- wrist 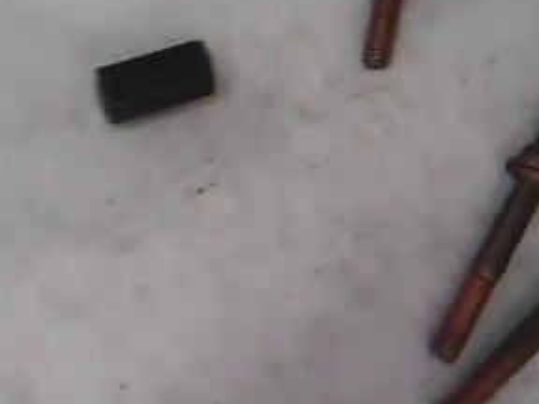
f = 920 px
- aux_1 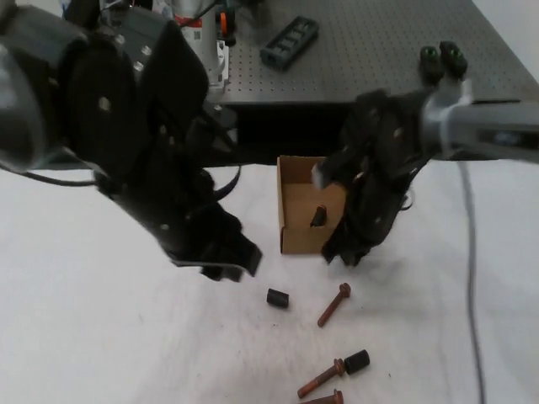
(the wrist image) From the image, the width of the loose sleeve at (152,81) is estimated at 0.02 m.
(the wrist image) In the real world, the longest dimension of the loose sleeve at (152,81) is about 0.04 m.
